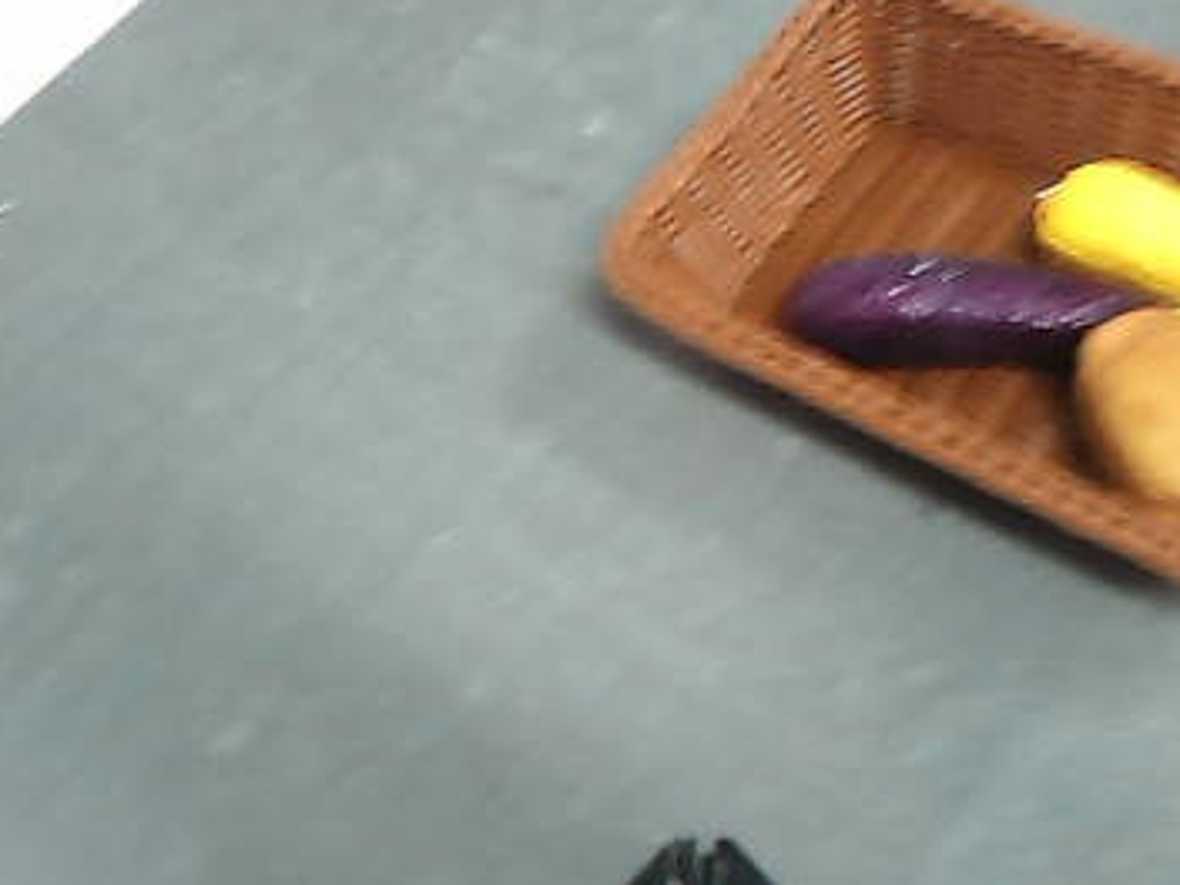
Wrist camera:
**Question:** Toward which side of the image, left or right, must the eggplant move to be horizontally centred?
**Answer:** left

**Question:** Is the eggplant wider than a width of 0.7 inches? Return a boolean.
**Answer:** true

**Question:** Which side of the image would the basket located at (709, 196) move toward on its way to the eggplant, the left or the right?
**Answer:** right

